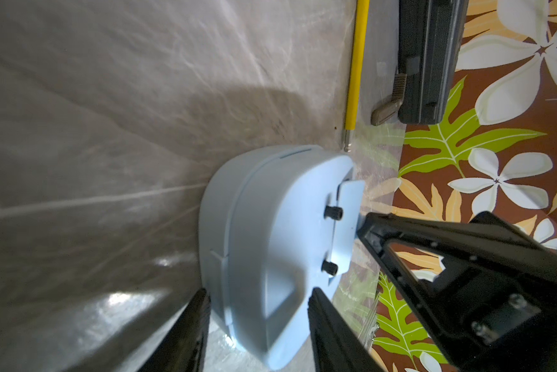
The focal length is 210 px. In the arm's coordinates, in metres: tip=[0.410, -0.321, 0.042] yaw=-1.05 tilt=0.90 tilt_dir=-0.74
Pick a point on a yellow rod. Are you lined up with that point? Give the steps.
Yellow rod: pixel (348, 125)
Going straight down, the gripper lands at: (259, 302)
Gap right in the picture: about 0.151 m
Gap up in the picture: about 0.072 m
Picture right, in the arm's axes = (cos(yaw), sin(yaw)) = (cos(-1.05), sin(-1.05)) = (0.498, -0.867)
Picture up, in the arm's axes = (-sin(yaw), cos(yaw)) = (0.867, 0.498)
Move = gap right * picture right + gap up * picture up = 0.151 * (0.498, -0.867) + 0.072 * (0.867, 0.498) = (0.138, -0.095) m
Goal = tip + move = (0.410, -0.321) + (0.138, -0.095) = (0.548, -0.416) m
Distance to move = sqrt(0.138^2 + (-0.095)^2) = 0.168 m
Lined up (within 0.02 m)? 0.168 >= 0.02, so no
